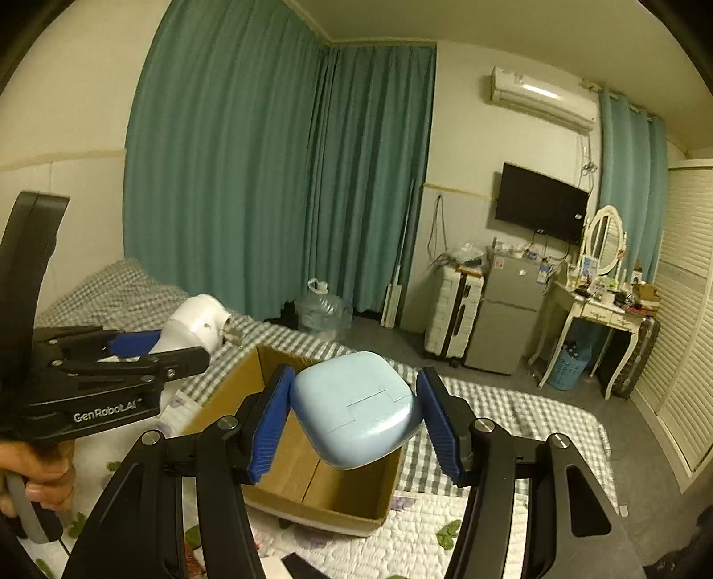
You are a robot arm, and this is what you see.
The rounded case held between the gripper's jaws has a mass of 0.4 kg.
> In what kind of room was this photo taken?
A bedroom
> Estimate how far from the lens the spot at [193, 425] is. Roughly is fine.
0.2 m
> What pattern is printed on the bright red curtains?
The curtains are plain blue-green, not red
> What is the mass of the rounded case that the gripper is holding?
0.4 kg
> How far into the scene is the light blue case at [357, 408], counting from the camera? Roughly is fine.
0.1 m
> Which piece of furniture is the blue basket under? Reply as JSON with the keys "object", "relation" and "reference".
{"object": "blue basket", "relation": "under", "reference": "white dressing table"}
